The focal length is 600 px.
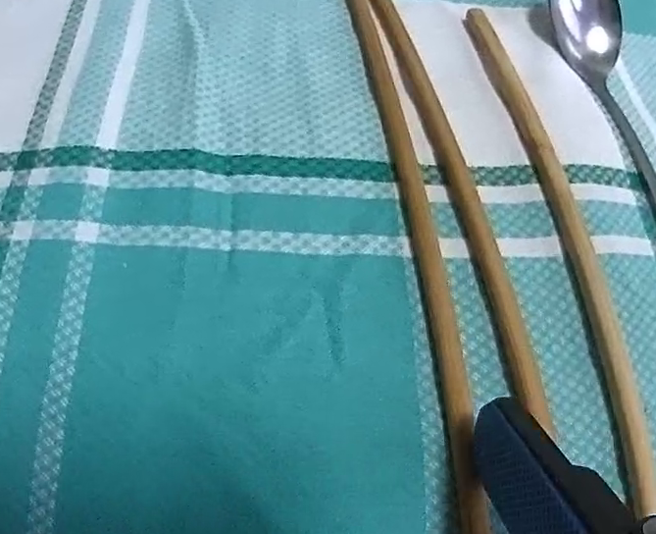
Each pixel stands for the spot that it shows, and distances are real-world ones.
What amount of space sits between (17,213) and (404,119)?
0.349 ft

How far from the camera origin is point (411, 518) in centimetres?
11.3

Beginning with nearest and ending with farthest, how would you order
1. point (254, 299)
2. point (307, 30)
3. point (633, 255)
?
point (254, 299) → point (633, 255) → point (307, 30)

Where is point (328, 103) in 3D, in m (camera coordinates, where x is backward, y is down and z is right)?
(-0.166, -0.045, 0.001)

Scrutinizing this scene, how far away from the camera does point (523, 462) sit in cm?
9.8

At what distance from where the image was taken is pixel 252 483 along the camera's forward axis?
0.370ft

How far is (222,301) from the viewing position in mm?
131

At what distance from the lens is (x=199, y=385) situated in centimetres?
12.1

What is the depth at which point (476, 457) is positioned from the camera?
118 mm

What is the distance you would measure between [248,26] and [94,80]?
0.052 m

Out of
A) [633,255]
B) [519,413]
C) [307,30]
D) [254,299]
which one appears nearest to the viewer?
[519,413]

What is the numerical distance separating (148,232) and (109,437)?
0.162 feet

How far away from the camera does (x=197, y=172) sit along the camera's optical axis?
0.483 feet

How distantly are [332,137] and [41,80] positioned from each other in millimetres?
87

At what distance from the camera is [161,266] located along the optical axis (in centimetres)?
13.3

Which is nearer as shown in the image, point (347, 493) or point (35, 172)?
point (347, 493)

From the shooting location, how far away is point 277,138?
0.157 meters

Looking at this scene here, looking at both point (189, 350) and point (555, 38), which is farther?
point (555, 38)

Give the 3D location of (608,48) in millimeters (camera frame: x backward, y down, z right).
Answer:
(-188, -73, 102)

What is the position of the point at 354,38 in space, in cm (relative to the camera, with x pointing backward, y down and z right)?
(-18.2, -7.1, 1.0)

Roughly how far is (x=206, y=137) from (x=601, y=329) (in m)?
0.112

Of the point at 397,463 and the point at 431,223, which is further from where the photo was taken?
the point at 431,223

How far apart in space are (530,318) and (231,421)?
74mm
